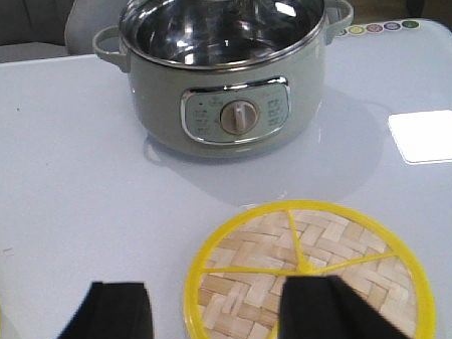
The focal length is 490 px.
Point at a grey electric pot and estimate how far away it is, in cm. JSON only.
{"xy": [214, 83], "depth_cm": 50.9}
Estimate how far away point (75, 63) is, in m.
0.805
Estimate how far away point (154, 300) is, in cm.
48.2
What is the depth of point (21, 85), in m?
0.772
